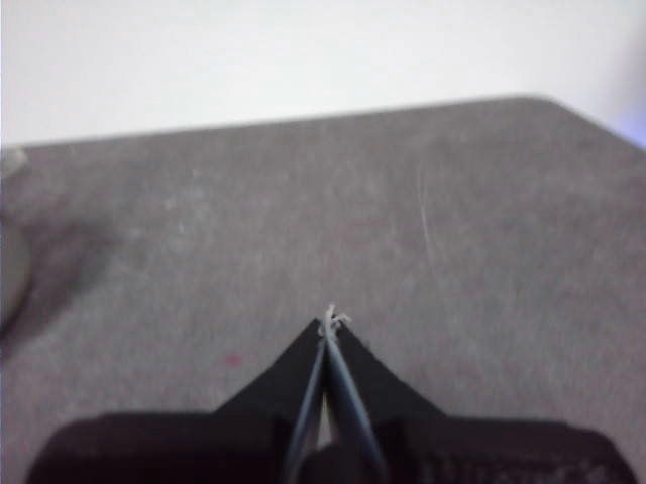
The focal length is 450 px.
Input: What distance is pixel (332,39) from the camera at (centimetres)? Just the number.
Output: 67.4
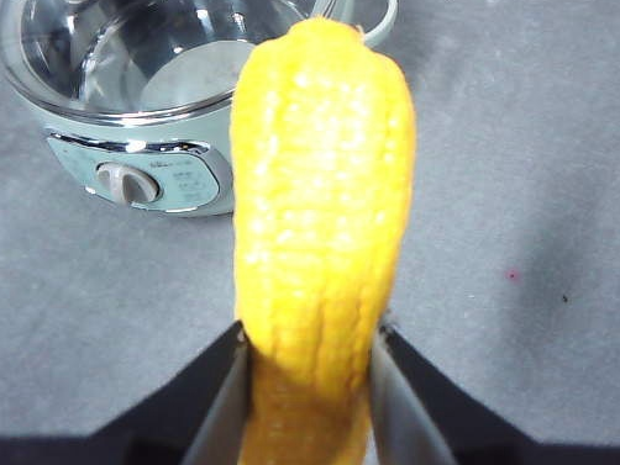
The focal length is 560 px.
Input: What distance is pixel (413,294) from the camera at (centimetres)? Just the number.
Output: 39.7
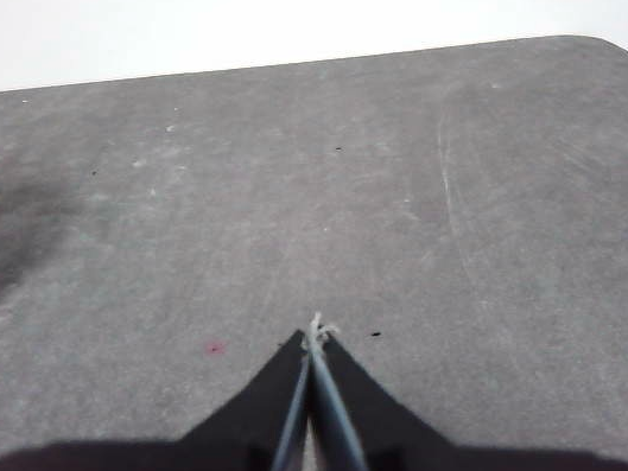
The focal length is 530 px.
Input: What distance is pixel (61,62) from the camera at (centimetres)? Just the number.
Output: 69.7
